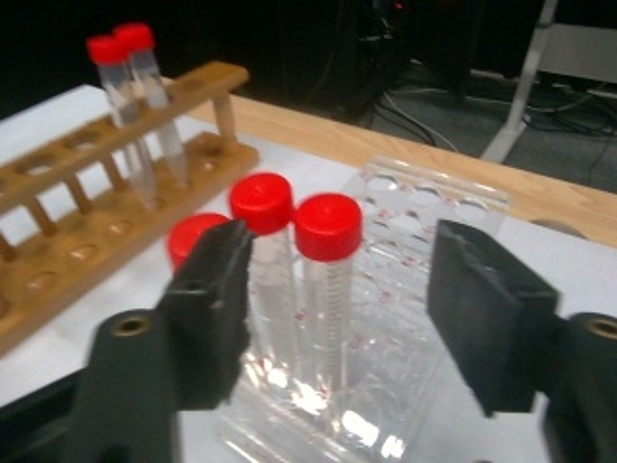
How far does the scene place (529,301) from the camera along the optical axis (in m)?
0.066

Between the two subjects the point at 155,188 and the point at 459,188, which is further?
the point at 155,188

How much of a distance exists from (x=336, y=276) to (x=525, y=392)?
6.4cm

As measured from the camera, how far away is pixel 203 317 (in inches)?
2.70

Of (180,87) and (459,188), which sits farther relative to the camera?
(180,87)

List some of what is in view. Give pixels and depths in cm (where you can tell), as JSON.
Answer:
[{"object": "clear rack", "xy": [429, 193]}, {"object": "capped tubes", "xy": [326, 290], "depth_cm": 13.3}]

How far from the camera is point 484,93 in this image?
1.855 metres

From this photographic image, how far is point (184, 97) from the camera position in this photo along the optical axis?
289 mm

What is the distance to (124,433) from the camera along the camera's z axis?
45 mm

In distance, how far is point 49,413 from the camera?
0.195ft

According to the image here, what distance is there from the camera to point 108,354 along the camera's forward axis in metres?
0.058

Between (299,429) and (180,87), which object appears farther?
(180,87)

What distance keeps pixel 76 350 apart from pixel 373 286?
17.9cm

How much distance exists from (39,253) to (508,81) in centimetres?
210.6

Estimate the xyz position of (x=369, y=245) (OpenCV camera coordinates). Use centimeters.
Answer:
(2.8, 0.7, 19.5)

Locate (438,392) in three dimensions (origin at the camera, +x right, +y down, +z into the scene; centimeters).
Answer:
(6.6, 8.2, 21.3)

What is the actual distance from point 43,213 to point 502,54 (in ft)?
6.862

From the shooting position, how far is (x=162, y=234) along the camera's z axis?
308 millimetres
